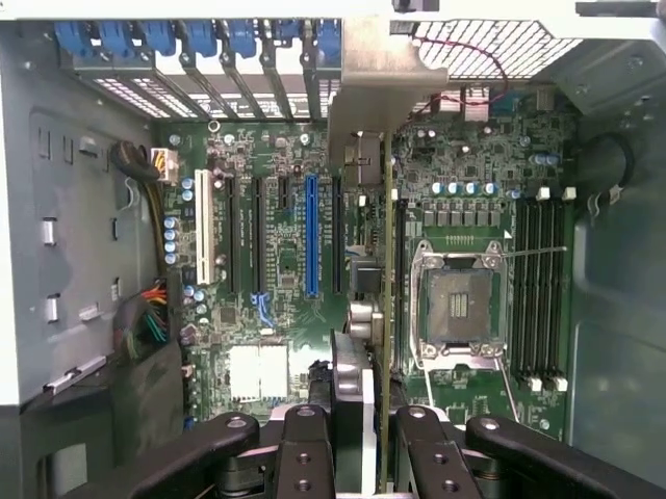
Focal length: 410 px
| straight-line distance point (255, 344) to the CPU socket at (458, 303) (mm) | 163 |
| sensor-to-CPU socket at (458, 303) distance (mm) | 322 |
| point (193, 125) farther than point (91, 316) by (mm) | 79 |
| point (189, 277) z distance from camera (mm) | 316 |
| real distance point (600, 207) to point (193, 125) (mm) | 308 |
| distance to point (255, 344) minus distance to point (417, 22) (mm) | 155 |
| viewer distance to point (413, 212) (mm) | 318 |
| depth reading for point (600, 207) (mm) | 292 |
